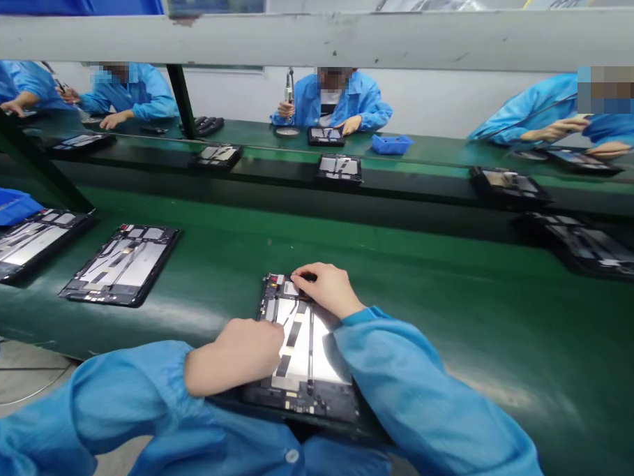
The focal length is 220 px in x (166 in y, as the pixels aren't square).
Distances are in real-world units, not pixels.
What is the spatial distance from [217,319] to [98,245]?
14.32 inches

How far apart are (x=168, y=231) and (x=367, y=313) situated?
0.474m

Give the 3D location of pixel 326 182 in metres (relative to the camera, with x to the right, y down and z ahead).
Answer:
(0.027, -0.250, 0.773)

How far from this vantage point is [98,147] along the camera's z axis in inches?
32.25

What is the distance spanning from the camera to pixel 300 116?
1.173 meters

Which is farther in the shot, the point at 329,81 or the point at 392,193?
the point at 329,81

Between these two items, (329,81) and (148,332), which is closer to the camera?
(148,332)

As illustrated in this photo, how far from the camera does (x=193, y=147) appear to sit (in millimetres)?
890

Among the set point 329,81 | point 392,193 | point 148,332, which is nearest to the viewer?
point 148,332

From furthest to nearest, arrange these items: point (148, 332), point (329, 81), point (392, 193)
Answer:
point (329, 81)
point (392, 193)
point (148, 332)

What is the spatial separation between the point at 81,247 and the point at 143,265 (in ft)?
0.574

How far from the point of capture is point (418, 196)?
79.7cm

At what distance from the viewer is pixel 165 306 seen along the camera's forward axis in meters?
0.370

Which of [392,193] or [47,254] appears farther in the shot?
[392,193]

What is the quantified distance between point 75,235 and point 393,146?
1.154 metres

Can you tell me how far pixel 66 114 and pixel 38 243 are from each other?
1.632 metres

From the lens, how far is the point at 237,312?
1.298 ft

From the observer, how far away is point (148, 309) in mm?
357

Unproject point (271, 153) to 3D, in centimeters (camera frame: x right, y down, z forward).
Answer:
(-24.7, -60.9, 116.0)

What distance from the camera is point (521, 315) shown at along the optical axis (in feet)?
1.734

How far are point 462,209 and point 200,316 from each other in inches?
31.10

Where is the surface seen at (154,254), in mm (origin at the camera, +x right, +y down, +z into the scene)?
(-358, 50, 420)

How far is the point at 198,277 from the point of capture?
16.61 inches
